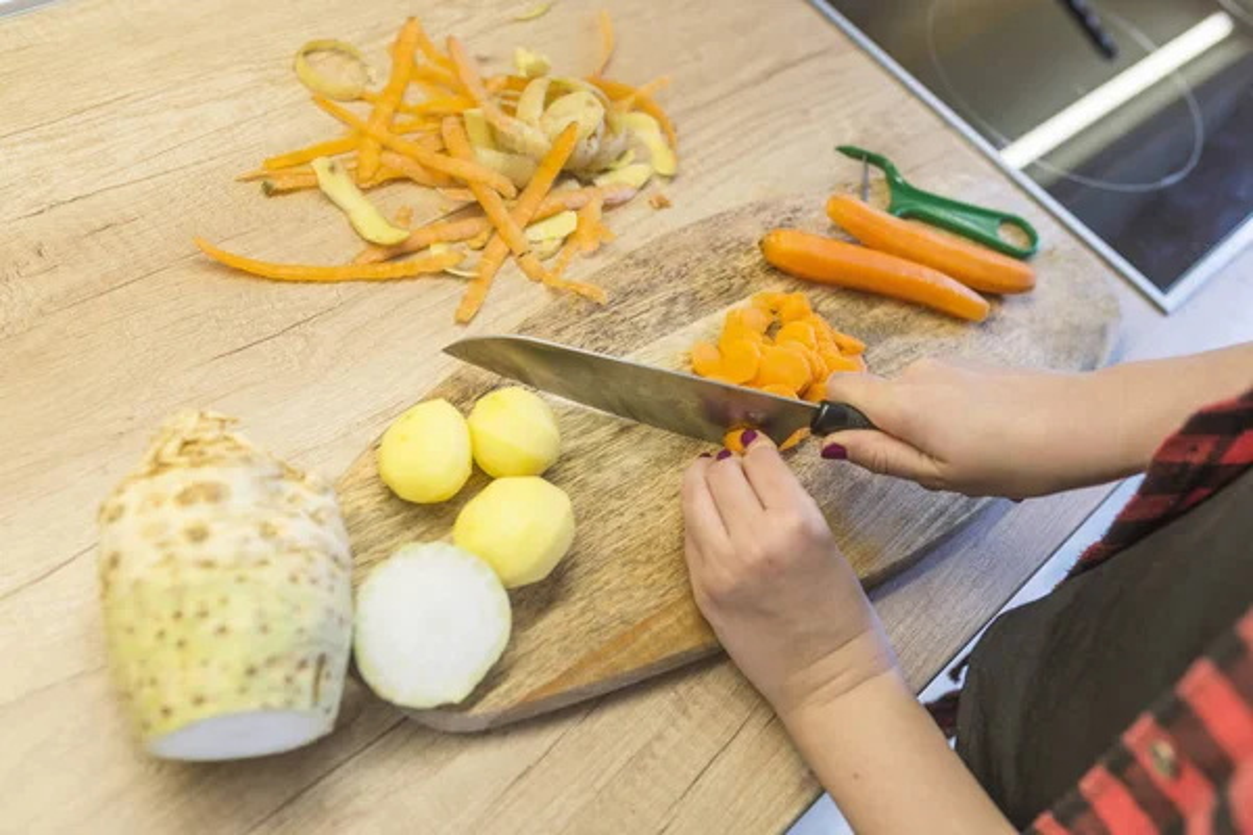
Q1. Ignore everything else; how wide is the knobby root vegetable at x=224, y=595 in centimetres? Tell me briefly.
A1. Something like 9.9 centimeters.

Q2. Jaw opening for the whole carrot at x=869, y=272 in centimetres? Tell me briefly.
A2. That'd be about 2.2 centimeters.

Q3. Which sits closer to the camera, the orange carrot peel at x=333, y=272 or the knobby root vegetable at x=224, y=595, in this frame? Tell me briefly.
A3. Pretty sure it's the knobby root vegetable.

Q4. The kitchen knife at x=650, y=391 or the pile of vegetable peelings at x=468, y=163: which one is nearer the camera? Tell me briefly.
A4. Looks like the kitchen knife.

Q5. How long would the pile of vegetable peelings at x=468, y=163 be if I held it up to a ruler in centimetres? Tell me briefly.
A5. close to 25.0 centimeters

